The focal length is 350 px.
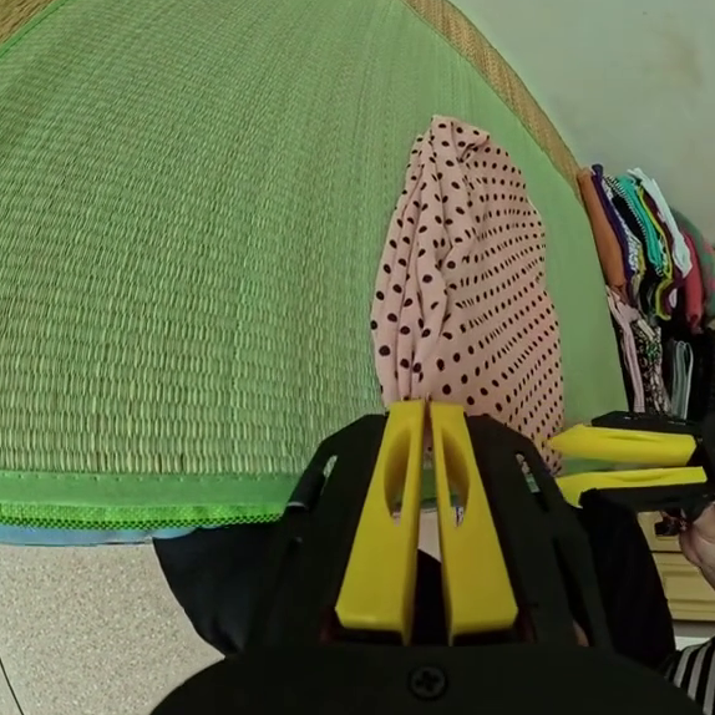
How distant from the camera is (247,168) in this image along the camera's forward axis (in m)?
0.305

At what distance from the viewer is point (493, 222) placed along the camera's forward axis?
1.649 ft

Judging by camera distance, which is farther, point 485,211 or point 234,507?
point 485,211

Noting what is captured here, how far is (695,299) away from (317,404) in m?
2.077

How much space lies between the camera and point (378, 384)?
33.6cm

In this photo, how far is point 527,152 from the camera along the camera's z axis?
85.2cm

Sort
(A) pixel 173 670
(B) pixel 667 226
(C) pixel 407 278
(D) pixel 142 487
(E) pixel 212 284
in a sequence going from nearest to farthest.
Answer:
(D) pixel 142 487
(E) pixel 212 284
(C) pixel 407 278
(A) pixel 173 670
(B) pixel 667 226

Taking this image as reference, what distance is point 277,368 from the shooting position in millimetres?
275

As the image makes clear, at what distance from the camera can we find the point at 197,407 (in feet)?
0.763

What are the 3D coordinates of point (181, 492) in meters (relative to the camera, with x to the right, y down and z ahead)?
(-0.119, 0.082, 0.206)

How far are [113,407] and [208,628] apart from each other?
24.5cm

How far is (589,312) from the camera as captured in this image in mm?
905

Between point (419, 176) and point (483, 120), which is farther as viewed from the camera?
point (483, 120)

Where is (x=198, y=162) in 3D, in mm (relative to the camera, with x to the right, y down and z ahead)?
(-144, -173, 276)

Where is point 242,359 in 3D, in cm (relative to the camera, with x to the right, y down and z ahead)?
(-8.7, 0.0, 26.2)

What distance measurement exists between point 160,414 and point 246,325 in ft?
0.303

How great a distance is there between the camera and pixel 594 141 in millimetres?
1261

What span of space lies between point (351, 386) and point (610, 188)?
153.0 cm

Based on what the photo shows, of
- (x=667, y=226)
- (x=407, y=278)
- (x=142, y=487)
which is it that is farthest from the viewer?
(x=667, y=226)

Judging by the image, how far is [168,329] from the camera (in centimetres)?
23.6

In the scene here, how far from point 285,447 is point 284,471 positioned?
0.058ft

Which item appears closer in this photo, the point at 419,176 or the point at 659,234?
the point at 419,176

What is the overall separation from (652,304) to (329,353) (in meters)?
1.567
